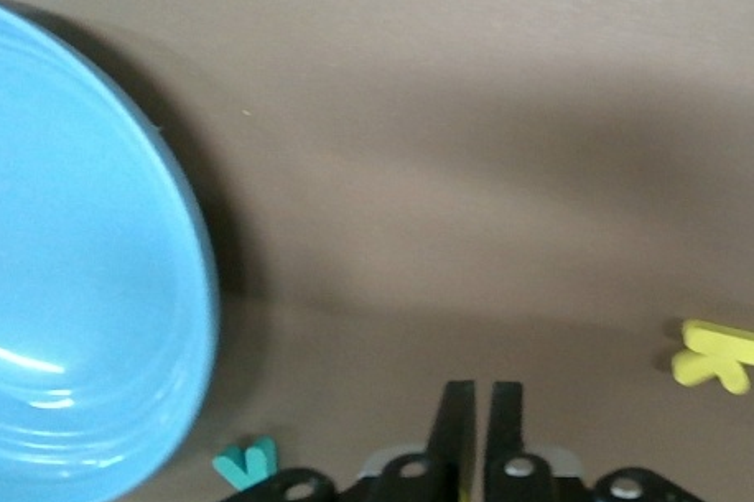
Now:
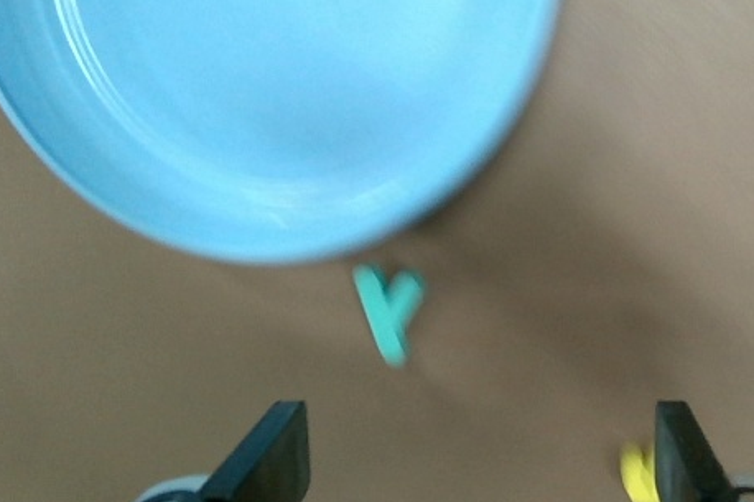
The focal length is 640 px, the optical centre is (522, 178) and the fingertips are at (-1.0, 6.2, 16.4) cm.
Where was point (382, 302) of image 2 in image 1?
[242, 474]
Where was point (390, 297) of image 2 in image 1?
[246, 467]
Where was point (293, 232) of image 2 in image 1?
[134, 466]
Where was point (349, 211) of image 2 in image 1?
[160, 427]
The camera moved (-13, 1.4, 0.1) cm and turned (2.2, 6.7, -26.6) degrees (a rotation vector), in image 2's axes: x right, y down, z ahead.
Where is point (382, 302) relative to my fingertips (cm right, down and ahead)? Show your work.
Same point in image 1: (242, 474)
Lens distortion: small
Without the rotation = (242, 474) rotated by (-2.2, -6.7, 26.6) degrees = (23, 336)
Parallax in x = 23 - 382 = -359 px
Pixels from centre = 23 - 522 = -499 px
Depth = (focal length · move right - pixels from centre · move ahead) / parallax = (640 · (-13) - (-499) · 0.1) / (-359) = (-8320 - (-49.9)) / (-359) = -8270.1 / (-359) = 23.0 cm
Right of the camera = (x - centre x) · depth / focal length = (382 - 522) · 23.0 / 640 = -5.0 cm
Down from the camera = (y - centre y) · depth / focal length = (302 - 178) · 23.0 / 640 = 4.5 cm
Offset = (right, down, depth) - fingertips = (-5.0, 4.5, 23.0) - (-1.0, 6.2, 16.4) = (-4.0, -1.7, 6.6) cm
Between the fingers? no
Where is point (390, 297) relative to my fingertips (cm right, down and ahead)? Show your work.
Same point in image 1: (246, 467)
Lens distortion: small
Without the rotation = (246, 467) rotated by (-2.2, -6.7, 26.6) degrees = (31, 331)
Parallax in x = 31 - 390 = -359 px
Pixels from centre = 31 - 522 = -491 px
Depth = (focal length · move right - pixels from centre · move ahead) / parallax = (640 · (-13) - (-491) · 0.1) / (-359) = (-8320 - (-49.1)) / (-359) = -8270.9 / (-359) = 23.0 cm
Right of the camera = (x - centre x) · depth / focal length = (390 - 522) · 23.0 / 640 = -4.7 cm
Down from the camera = (y - centre y) · depth / focal length = (297 - 178) · 23.0 / 640 = 4.3 cm
Offset = (right, down, depth) - fingertips = (-4.7, 4.3, 23.0) - (-1.0, 6.2, 16.4) = (-3.7, -1.9, 6.6) cm
Between the fingers? no
